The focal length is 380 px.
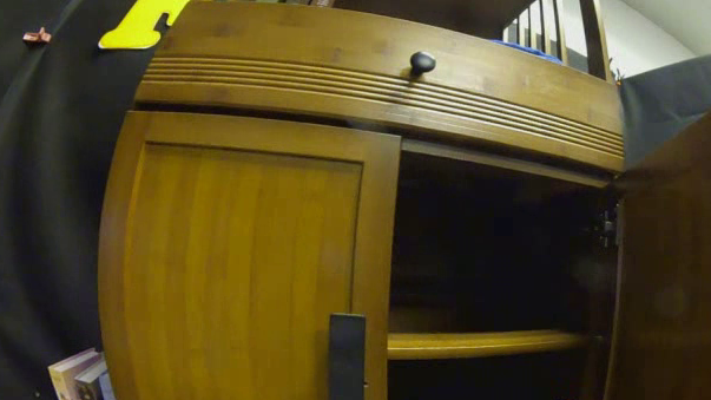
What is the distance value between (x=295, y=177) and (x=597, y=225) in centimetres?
35.5

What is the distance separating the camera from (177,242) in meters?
0.317

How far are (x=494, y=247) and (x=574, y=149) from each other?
0.364m

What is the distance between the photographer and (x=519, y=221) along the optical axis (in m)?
0.606

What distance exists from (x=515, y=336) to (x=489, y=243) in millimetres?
326

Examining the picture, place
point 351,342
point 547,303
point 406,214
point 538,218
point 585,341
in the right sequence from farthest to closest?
point 406,214 > point 538,218 > point 547,303 > point 585,341 > point 351,342

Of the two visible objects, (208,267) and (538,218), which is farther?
(538,218)

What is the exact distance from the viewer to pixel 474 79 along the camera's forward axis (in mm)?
377

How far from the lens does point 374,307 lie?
0.324 m

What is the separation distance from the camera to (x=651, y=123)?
1.018m

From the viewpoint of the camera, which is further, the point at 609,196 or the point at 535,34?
the point at 535,34

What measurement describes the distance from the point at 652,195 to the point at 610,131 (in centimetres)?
12.5

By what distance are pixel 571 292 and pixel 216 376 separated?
44.6 centimetres

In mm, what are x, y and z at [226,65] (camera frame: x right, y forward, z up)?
(-141, 353, 154)

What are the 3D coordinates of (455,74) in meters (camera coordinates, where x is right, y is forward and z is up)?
(0.099, 0.376, 0.154)

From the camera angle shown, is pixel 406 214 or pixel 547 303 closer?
pixel 547 303

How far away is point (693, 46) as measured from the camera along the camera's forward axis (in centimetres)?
167.5

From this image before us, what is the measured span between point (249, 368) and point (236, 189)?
18.0 cm

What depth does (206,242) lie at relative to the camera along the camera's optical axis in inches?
12.65

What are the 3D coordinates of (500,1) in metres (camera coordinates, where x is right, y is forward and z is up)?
(0.302, 0.749, 0.555)

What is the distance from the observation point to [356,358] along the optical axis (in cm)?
28.4

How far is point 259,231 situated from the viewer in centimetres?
32.9

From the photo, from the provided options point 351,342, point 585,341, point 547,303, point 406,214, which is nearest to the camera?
point 351,342
